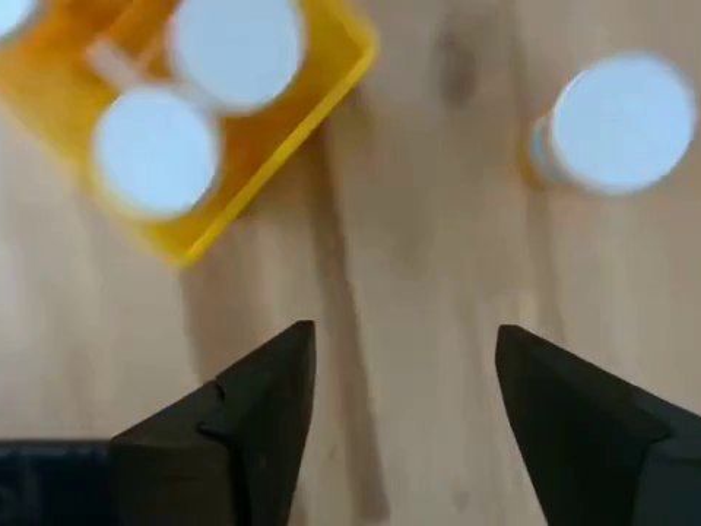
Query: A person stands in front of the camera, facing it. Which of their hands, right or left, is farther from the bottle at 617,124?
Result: right
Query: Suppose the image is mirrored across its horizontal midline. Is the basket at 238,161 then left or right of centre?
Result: left
